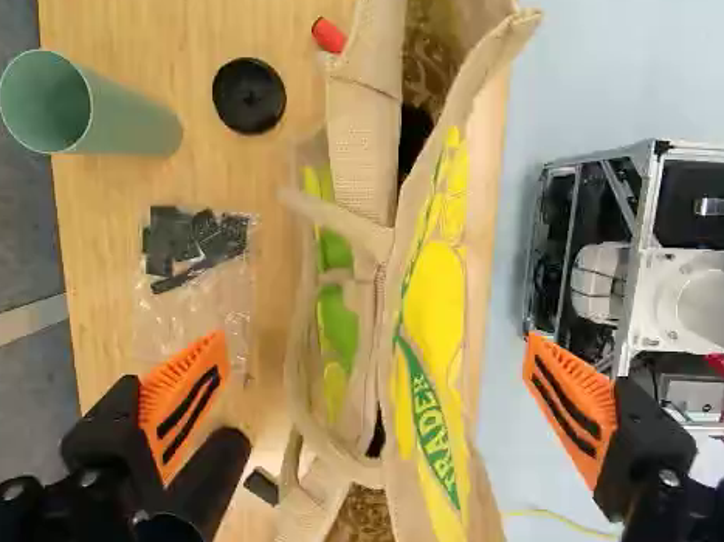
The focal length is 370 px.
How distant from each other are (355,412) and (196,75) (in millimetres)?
455

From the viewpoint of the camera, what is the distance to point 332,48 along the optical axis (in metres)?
0.435

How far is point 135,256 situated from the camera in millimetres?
521

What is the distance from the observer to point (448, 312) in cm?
42.2

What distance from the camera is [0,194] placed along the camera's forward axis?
0.468 metres

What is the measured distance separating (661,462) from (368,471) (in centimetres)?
15.7

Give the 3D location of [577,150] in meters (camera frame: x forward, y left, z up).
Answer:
(1.091, -0.653, 0.365)

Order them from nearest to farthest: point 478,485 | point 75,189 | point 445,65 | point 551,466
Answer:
1. point 445,65
2. point 478,485
3. point 75,189
4. point 551,466

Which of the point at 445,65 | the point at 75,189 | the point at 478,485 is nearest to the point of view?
the point at 445,65

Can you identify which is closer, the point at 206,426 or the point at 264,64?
the point at 264,64

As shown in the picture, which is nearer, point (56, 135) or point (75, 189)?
point (56, 135)

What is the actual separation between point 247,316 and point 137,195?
0.218m

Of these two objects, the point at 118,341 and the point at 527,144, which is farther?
the point at 527,144

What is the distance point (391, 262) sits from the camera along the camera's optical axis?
0.660ft

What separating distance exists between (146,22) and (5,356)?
0.462 metres

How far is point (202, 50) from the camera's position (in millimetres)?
460

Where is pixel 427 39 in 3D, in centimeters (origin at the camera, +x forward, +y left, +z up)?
(24.8, -4.5, 15.9)

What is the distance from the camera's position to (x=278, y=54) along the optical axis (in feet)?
1.491

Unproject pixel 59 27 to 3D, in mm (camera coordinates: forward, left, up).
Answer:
(466, 383, 310)

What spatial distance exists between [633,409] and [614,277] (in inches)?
27.95

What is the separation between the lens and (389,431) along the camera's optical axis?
0.219 m

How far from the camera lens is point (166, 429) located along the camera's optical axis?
0.131 m

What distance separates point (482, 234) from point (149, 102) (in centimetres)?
42.8
